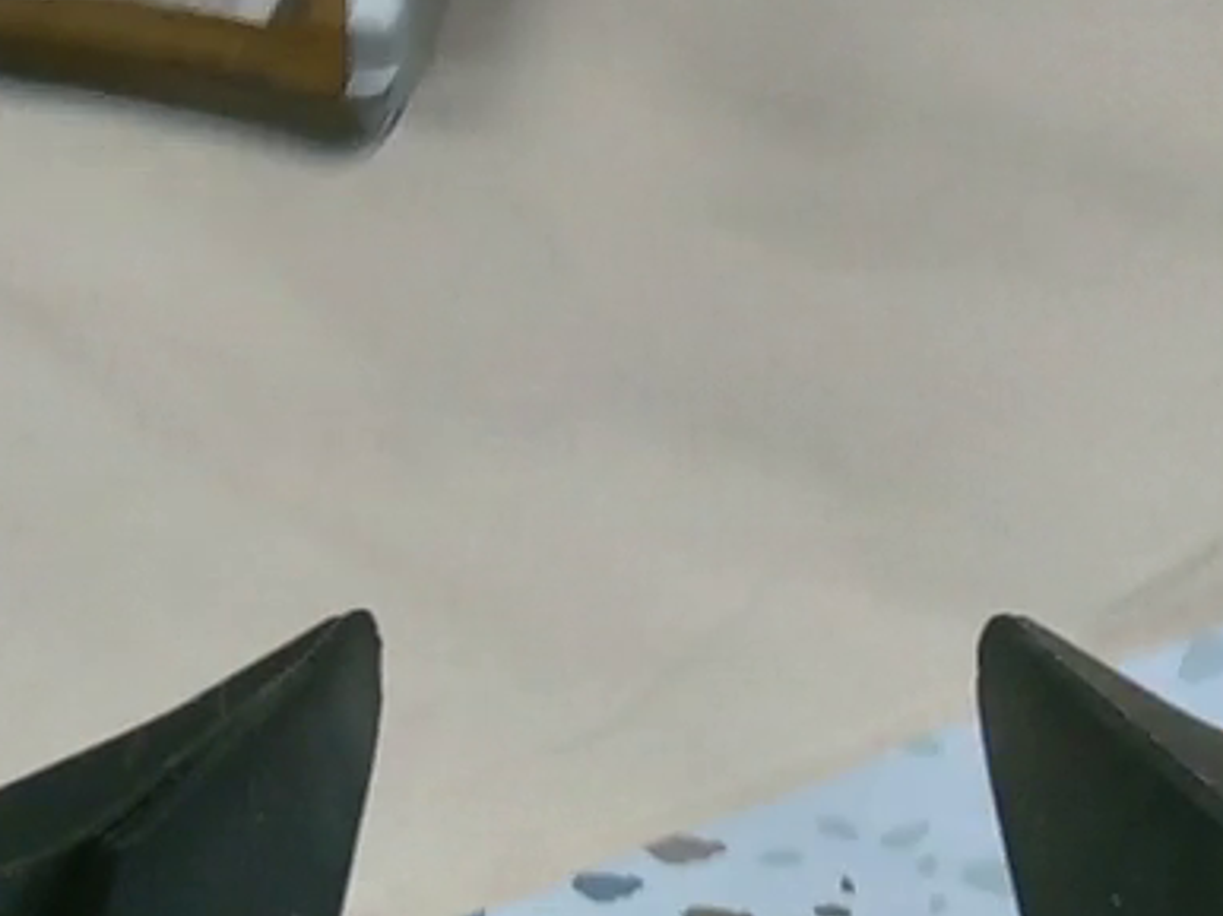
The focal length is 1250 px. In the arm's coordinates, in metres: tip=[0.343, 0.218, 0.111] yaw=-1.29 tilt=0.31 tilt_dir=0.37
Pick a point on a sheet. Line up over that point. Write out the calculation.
Sheet: pixel (1066, 172)
Spot straight below the gripper: (696, 321)
Offset right in the picture ≈ 0.061 m
Offset up in the picture ≈ 0.029 m
Picture right, in the arm's axes = (cos(yaw), sin(yaw)) = (cos(-1.29), sin(-1.29)) = (0.277, -0.961)
Picture up, in the arm's axes = (-sin(yaw), cos(yaw)) = (0.961, 0.277)
Move = offset right × picture right + offset up × picture up = 0.061 × (0.277, -0.961) + 0.029 × (0.961, 0.277) = (0.045, -0.051) m
Target = tip + move = (0.343, 0.218) + (0.045, -0.051) = (0.388, 0.167) m
Distance to move = √(0.045² + (-0.051)²) = 0.068 m
Lined up before the move (within 0.02 m)? 0.068 ≥ 0.02, so no
